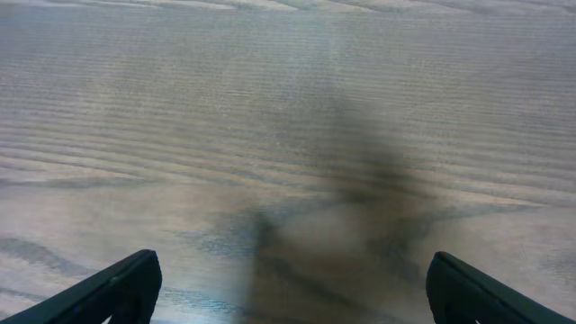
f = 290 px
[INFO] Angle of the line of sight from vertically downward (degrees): 26 deg
